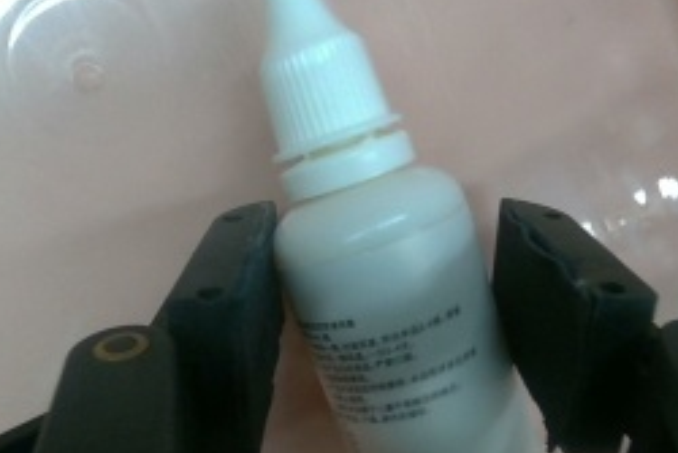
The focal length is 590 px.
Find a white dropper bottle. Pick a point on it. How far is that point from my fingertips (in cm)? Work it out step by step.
Where the fingertips would meet: pixel (384, 262), depth ≈ 10.8 cm
White dropper bottle: pixel (391, 329), depth ≈ 8.6 cm
Forward = object depth − fingertip depth = 8.6 − 10.8 = -2.2 cm
Right of the fingertips ≈ 0.0 cm
Down from the fingertips ≈ 1.1 cm
Straight-line distance = √(forward² + right² + down²) = √((-2.2)² + 0.0² + 1.1²) = 2.5 cm
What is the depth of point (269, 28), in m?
0.086
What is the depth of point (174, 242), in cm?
10.5
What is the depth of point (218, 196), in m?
0.104
